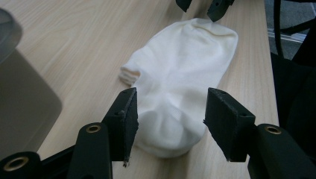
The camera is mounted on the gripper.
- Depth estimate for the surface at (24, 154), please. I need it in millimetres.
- It's roughly 54 millimetres from the lens.
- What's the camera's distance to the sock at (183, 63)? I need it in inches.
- The camera is 6.1 inches from the sock at (183, 63).
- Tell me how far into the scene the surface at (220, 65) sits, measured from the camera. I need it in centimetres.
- Depth: 16.0 centimetres.
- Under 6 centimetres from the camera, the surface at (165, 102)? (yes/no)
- no
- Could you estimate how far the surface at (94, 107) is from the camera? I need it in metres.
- Somewhere near 0.144 metres.
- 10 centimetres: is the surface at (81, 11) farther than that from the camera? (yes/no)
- yes
